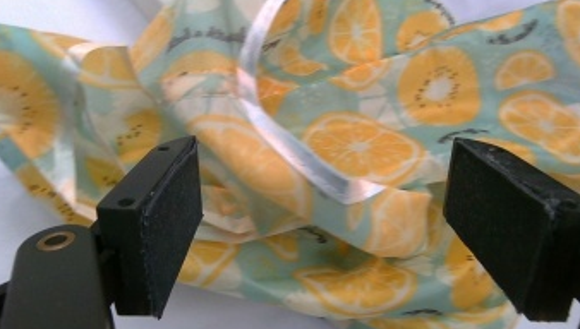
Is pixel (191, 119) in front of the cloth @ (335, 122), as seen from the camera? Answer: yes
